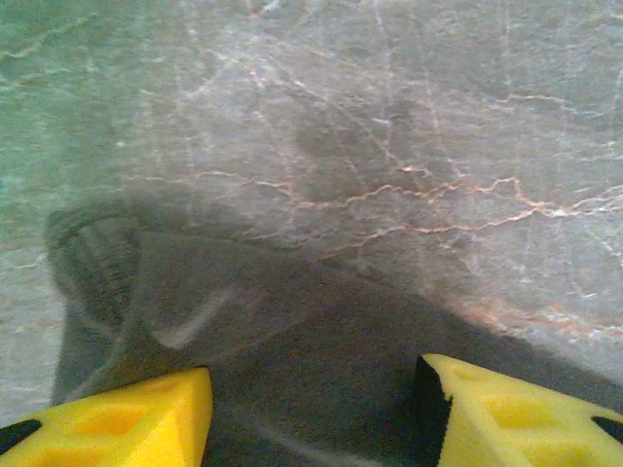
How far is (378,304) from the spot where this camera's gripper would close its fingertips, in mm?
25

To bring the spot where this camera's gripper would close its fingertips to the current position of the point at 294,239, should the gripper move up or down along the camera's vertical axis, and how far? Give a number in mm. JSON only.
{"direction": "up", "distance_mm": 33}

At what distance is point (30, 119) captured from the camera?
0.101 metres

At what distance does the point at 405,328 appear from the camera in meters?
0.102

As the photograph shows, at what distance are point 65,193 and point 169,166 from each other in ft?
0.104

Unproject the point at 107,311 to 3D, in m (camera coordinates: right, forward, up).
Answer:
(-0.057, 0.109, -0.022)

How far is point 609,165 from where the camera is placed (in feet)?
0.290

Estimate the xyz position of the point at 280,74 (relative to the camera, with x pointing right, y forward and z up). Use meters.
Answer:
(-0.006, 0.091, 0.038)

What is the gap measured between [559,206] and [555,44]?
3.7 cm

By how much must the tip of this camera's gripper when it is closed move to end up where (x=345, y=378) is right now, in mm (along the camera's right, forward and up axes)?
(9, 12, -5)

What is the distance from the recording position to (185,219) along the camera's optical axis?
102 mm

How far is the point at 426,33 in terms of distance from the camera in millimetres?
86

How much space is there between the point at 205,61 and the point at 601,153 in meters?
0.096

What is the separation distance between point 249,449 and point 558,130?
117 mm

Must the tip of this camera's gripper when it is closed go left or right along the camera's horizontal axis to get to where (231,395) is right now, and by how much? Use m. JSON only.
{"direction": "left", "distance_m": 0.022}

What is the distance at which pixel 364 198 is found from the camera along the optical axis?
9.6 centimetres

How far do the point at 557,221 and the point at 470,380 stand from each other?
46 mm

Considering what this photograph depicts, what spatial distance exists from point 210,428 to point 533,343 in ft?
0.300

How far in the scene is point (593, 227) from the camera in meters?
0.092

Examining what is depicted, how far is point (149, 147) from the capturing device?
9.9 cm

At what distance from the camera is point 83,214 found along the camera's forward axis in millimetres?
105

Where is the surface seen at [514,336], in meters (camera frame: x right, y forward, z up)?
(0.055, 0.100, -0.027)
